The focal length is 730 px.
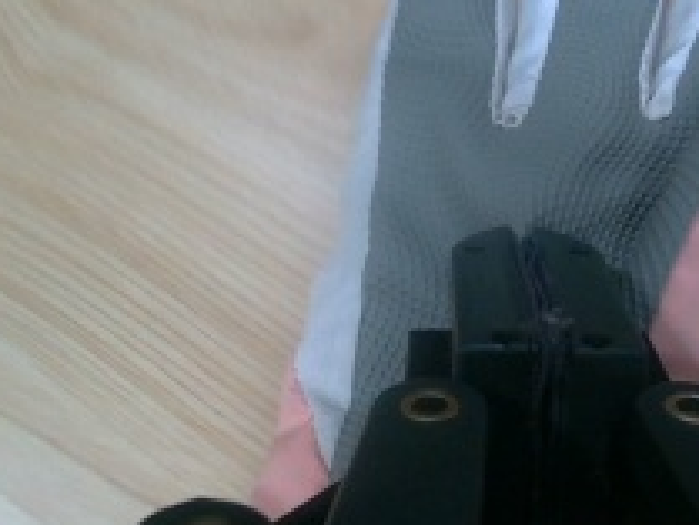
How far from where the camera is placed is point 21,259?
0.158 m

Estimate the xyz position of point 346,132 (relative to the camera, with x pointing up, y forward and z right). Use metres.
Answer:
(0.029, 0.161, 0.000)

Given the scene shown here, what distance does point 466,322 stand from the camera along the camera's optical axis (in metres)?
0.085

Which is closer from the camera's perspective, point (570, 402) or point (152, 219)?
point (570, 402)

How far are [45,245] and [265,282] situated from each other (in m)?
0.047

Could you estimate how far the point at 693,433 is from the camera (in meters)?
0.067

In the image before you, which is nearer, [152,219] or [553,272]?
[553,272]

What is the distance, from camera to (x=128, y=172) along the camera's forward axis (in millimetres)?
164

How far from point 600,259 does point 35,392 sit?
4.27 inches

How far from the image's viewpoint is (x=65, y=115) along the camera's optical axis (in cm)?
17.2

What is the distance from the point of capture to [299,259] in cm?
15.0

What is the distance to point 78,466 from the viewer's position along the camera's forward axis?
0.139 meters

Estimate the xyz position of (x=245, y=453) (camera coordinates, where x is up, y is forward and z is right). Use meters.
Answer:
(-0.034, 0.135, -0.018)

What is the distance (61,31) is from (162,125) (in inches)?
1.54

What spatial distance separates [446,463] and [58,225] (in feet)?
0.395

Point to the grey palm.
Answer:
(576, 78)

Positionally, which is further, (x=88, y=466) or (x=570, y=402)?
(x=88, y=466)

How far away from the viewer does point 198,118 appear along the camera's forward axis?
0.548 feet
